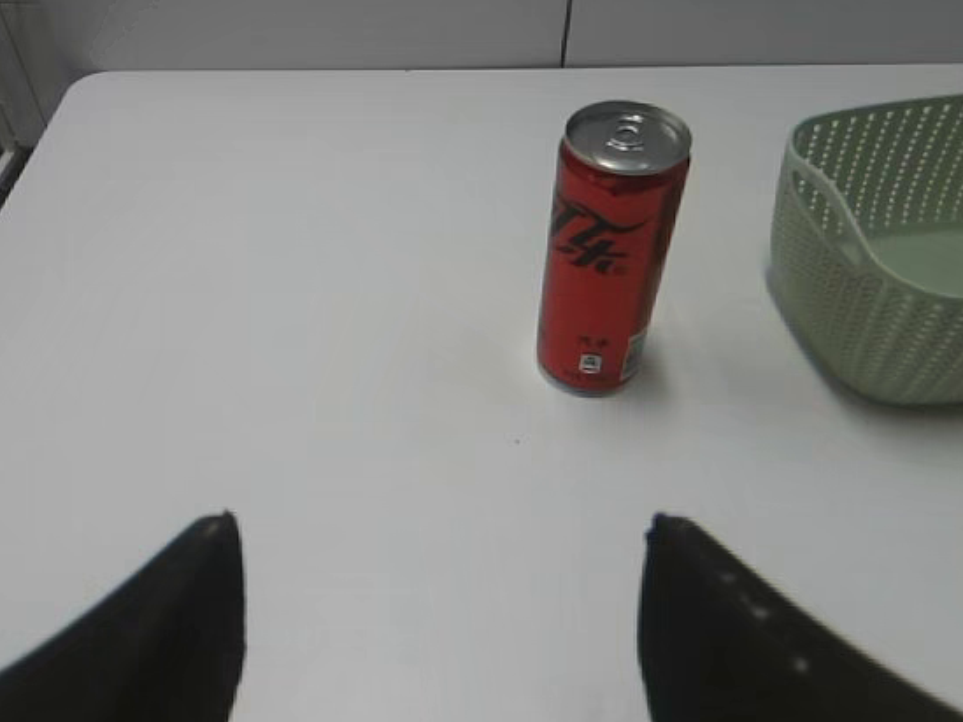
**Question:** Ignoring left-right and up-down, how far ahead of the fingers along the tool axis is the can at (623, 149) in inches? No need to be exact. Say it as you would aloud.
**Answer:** ten inches

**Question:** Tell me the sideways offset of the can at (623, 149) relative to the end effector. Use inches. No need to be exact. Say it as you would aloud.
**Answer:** three inches to the right

